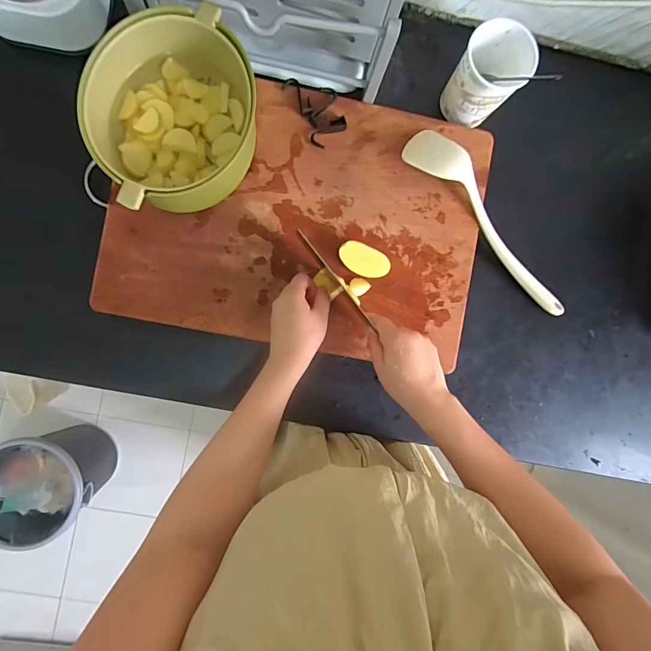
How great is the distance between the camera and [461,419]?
1.317 feet

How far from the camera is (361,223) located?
0.533m

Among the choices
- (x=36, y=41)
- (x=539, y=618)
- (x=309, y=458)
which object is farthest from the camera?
(x=36, y=41)

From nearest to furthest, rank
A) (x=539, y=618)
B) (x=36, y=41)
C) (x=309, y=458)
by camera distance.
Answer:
(x=539, y=618) < (x=309, y=458) < (x=36, y=41)

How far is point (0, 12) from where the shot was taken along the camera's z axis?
46.8 cm

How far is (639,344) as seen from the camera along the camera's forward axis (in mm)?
595

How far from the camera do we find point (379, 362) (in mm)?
441

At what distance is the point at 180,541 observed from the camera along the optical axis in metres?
0.304

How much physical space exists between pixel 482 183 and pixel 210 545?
0.537 m

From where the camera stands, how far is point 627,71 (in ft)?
2.005

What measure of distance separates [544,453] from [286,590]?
50.2cm

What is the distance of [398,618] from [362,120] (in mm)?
543

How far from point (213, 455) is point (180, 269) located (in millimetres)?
258

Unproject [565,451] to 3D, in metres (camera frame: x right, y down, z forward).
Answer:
(0.355, 0.187, 0.581)

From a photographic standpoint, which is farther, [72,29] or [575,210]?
[575,210]

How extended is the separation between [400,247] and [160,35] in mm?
366

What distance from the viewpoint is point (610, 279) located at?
60.7cm

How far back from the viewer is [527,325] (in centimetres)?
58.4

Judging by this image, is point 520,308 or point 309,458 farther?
point 520,308

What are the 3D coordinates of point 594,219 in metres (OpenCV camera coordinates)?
(0.405, -0.160, 0.600)

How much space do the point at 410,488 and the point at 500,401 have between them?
329 mm

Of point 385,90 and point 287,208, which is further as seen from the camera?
point 385,90

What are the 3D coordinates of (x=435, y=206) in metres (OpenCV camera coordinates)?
(0.150, -0.163, 0.540)
